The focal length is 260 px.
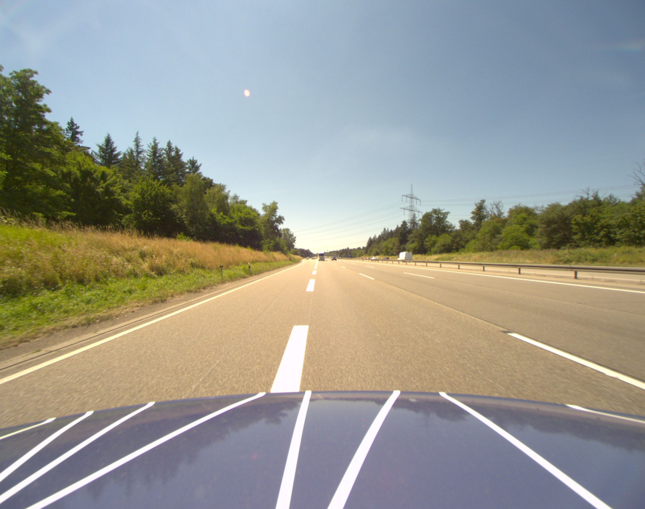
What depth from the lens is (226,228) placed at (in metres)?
44.7

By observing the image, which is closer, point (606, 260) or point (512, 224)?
point (606, 260)

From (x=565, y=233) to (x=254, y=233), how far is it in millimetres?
67819

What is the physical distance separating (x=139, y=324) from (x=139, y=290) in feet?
12.1

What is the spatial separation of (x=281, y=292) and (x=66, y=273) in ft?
25.0

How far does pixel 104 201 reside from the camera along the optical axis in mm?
27511

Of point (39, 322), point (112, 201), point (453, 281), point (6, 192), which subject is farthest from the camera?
point (112, 201)

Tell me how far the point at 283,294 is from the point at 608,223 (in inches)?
2486

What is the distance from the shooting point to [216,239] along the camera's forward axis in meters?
50.7

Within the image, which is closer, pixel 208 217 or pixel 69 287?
pixel 69 287

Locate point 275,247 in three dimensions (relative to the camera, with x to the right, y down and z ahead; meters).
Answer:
(-13.29, -1.84, 71.56)

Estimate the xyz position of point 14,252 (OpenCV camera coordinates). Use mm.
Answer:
(-8826, -74, 6975)

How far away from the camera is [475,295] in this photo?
10.1 m

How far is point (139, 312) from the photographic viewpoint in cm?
755

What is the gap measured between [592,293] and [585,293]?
0.29m

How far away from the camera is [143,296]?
9118 millimetres

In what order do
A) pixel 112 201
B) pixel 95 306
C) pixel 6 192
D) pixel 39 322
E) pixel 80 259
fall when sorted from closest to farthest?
1. pixel 39 322
2. pixel 95 306
3. pixel 80 259
4. pixel 6 192
5. pixel 112 201

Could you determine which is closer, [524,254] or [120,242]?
[120,242]

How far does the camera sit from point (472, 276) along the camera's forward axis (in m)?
17.8

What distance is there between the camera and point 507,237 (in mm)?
79090

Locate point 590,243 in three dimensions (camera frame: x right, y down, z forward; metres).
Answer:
(47.50, -1.92, 49.45)

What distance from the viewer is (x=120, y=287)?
911cm

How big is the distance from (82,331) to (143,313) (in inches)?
76.5
